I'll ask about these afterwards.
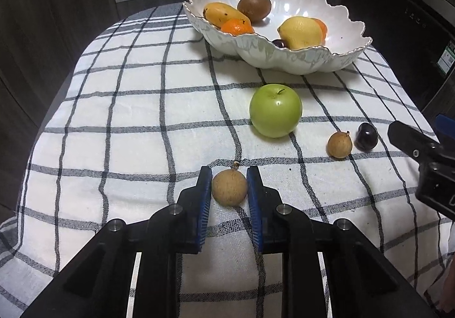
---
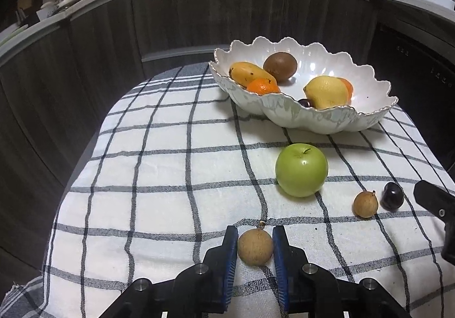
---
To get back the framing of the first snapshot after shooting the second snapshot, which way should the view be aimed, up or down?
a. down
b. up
a
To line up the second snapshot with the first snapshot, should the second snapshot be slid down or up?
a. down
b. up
b
